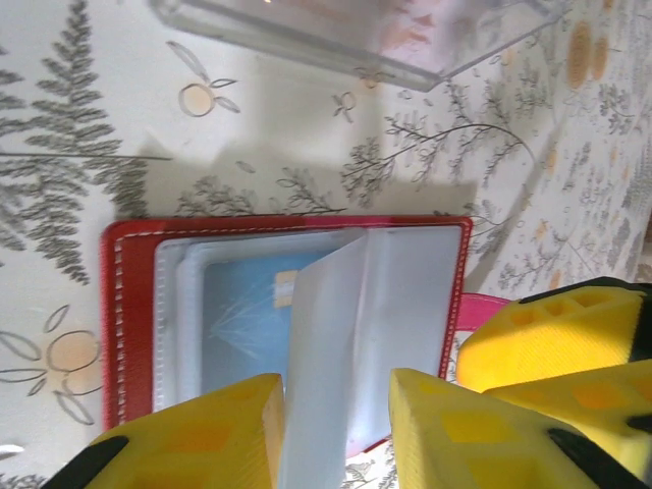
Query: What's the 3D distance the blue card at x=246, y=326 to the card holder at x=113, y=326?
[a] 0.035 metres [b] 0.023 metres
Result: [a]
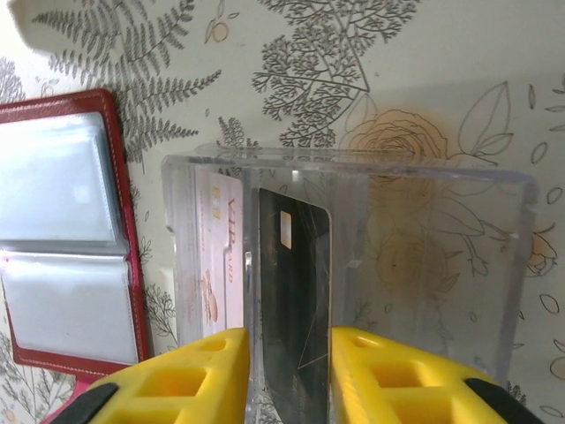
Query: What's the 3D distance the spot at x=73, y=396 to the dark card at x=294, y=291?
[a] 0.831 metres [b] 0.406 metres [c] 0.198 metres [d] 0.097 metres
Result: [c]
